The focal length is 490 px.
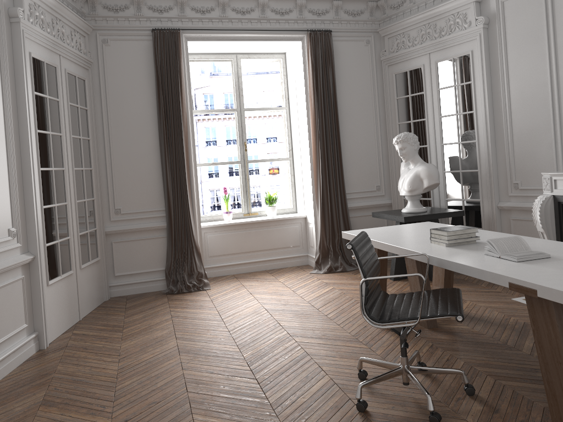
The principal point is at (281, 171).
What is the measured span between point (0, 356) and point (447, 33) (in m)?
5.40

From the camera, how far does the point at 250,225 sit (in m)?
6.53

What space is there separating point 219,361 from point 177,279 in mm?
2357

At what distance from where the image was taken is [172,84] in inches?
229

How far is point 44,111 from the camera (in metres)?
4.39

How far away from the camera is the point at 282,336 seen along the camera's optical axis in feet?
12.9

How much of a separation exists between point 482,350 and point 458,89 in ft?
10.6

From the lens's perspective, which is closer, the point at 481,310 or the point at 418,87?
the point at 481,310

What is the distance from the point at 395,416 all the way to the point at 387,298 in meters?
0.67

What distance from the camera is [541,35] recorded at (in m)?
4.82

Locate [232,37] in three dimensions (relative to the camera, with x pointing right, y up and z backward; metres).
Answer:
(-0.62, 1.69, -6.12)

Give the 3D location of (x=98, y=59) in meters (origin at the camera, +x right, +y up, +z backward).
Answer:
(-2.15, 1.32, -5.69)

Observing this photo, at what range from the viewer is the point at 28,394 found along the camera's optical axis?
319cm

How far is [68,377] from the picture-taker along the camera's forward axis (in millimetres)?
3414

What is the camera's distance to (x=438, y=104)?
5.86 metres

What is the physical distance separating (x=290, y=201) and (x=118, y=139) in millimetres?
2639

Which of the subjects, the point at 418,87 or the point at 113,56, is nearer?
the point at 113,56

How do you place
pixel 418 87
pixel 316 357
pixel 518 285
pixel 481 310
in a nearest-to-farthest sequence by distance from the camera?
pixel 518 285 → pixel 316 357 → pixel 481 310 → pixel 418 87

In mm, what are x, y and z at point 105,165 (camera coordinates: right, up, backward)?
(-2066, 76, -5698)

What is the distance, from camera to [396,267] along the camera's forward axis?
5.49 metres

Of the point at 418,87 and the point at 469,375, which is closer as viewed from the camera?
the point at 469,375

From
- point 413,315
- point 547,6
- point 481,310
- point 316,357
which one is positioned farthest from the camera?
point 547,6

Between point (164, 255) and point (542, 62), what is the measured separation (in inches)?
183
